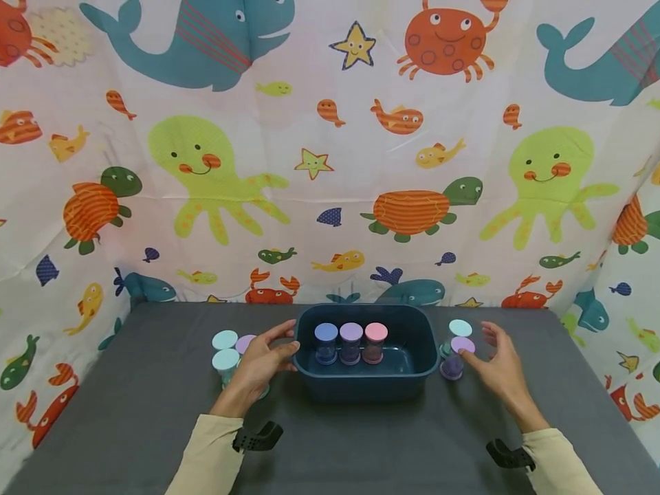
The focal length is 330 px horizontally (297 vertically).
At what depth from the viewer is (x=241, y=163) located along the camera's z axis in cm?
59.3

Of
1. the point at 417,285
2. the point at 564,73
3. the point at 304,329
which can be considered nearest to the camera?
the point at 564,73

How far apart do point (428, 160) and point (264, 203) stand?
0.31 m

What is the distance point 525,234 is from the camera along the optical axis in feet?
2.16

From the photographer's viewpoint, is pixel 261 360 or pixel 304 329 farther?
pixel 304 329

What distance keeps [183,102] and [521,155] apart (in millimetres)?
561

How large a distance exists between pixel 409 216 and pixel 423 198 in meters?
0.05

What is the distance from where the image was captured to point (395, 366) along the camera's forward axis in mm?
679

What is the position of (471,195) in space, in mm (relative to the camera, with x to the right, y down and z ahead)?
(261, -106, 596)

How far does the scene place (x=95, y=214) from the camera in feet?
2.25

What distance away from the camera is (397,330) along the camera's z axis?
686mm

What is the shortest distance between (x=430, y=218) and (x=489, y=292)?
0.30m

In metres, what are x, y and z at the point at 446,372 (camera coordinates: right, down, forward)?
(0.231, 0.275, 0.646)

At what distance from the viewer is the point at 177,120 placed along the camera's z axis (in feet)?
1.82

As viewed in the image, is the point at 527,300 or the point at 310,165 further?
the point at 527,300

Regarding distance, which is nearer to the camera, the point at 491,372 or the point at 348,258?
the point at 491,372

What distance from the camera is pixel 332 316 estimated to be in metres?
0.69

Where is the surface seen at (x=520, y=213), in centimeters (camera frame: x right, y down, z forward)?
(37.6, -7.5, 63.0)

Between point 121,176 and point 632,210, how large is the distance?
968 mm

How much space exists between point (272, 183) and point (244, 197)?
0.224 feet

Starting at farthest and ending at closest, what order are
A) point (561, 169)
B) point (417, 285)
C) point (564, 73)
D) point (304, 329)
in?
point (417, 285) > point (304, 329) > point (561, 169) > point (564, 73)

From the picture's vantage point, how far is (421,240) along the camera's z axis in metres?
0.67

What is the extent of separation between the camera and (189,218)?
0.68 m
